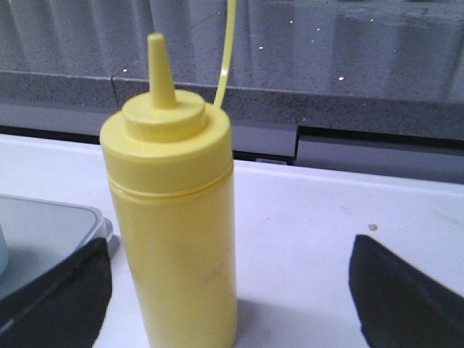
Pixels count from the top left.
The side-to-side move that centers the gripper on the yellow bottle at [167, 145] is 3 centimetres to the left.
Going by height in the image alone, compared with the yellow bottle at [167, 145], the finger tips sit lower.
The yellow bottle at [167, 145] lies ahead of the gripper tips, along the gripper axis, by 4 centimetres.
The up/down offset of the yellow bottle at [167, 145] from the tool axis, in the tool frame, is 3 centimetres up.
